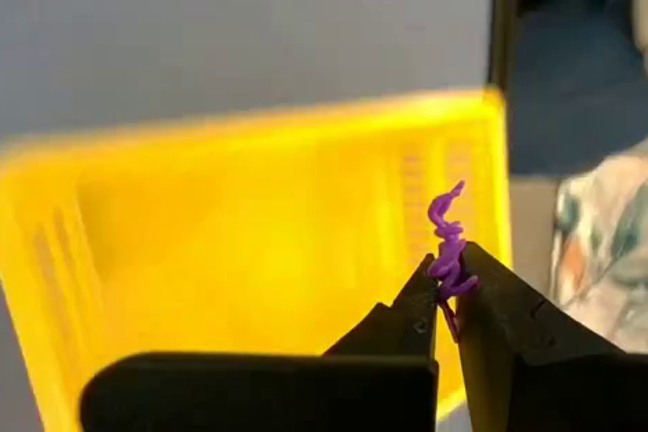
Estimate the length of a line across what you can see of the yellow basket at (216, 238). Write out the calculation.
Actual span: about 15.0 cm
Edge pixels: (6, 300), (503, 149)
Span in the image = sqrt((503 - 6)^2 + (300 - 149)^2) = 519 px
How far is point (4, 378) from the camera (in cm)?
13.1
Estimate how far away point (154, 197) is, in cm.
14.9
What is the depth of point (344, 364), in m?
0.036
